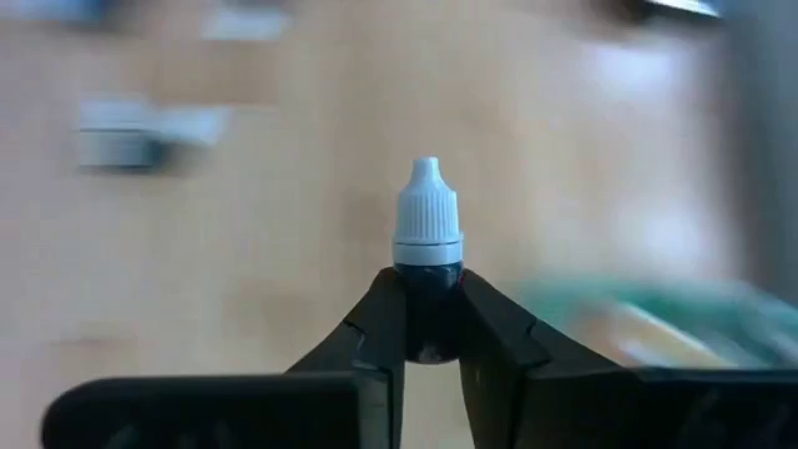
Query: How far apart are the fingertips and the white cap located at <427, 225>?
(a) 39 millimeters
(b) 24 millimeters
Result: (b) 24 millimeters
